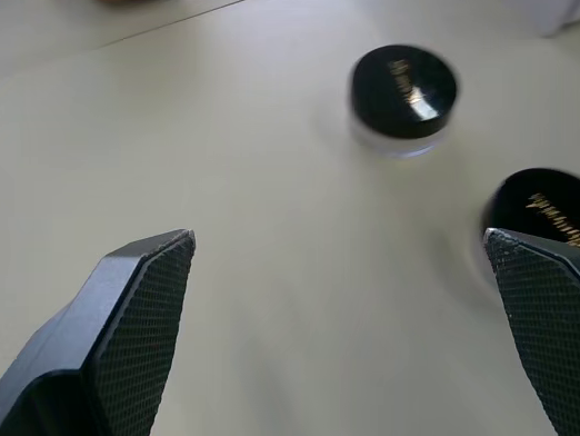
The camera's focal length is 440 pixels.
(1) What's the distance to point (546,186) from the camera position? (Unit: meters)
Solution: around 0.169m
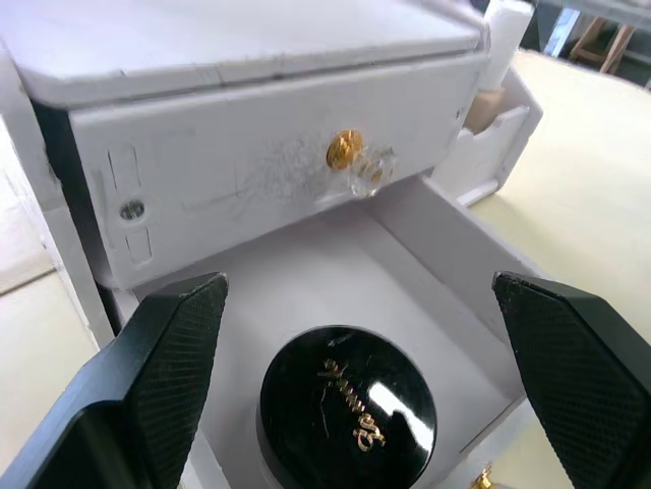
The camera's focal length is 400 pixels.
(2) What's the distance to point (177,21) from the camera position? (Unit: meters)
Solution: around 0.113m
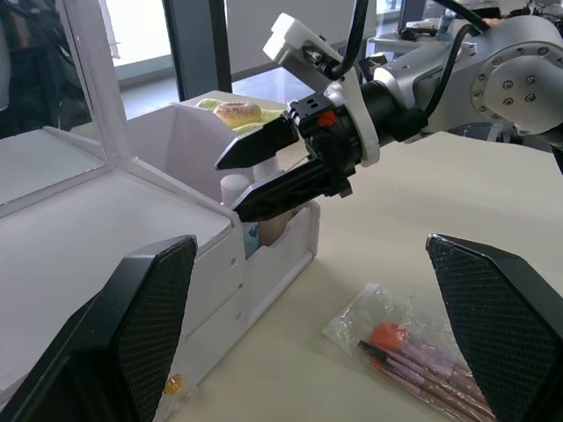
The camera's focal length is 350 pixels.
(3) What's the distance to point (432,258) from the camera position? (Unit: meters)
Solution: around 0.096m
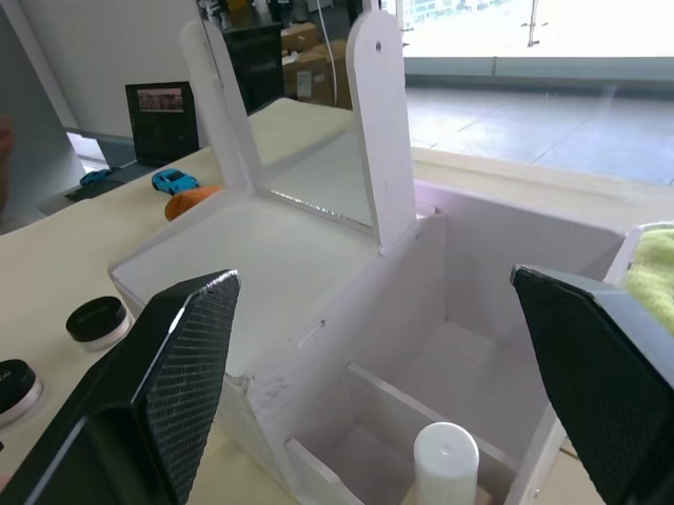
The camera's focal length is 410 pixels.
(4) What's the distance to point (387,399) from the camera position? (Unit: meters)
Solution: around 0.233m
